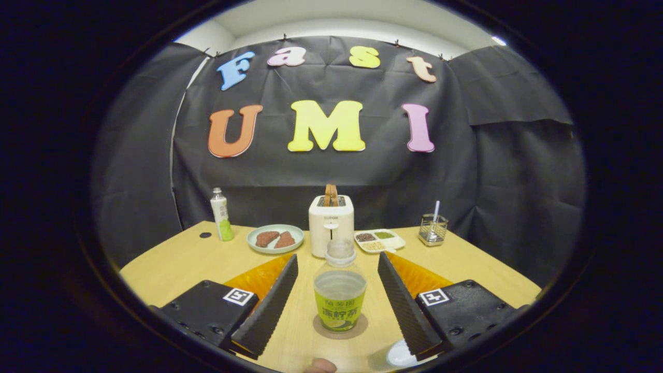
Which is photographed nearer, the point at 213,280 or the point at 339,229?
the point at 213,280

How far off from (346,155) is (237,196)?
531mm

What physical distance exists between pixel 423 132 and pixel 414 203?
41.3 centimetres

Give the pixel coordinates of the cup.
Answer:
[399, 355]

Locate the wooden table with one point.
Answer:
(171,264)

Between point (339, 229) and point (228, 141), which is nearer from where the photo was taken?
point (339, 229)

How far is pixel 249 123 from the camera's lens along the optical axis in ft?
2.123

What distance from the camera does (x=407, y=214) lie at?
745 millimetres

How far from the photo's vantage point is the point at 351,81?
0.682m

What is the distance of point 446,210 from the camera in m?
0.761

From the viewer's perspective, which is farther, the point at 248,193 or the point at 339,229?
the point at 248,193

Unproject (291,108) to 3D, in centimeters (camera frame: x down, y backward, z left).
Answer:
(-43.7, -66.9, 20.8)

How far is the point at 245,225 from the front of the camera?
2.209ft

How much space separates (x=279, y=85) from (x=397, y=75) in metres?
0.652

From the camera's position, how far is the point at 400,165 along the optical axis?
719 millimetres

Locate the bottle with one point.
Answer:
(340, 290)

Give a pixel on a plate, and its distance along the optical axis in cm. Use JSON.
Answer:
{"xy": [275, 238], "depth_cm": 53.1}

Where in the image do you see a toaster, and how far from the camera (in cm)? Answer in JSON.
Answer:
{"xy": [331, 225], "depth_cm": 42.9}

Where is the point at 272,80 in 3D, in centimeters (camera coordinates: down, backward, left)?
(-66.5, -64.0, 33.9)

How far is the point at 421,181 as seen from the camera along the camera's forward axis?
735 millimetres

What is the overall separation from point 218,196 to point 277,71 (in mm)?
795

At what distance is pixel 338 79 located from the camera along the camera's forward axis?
676 mm

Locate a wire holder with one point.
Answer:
(433, 229)
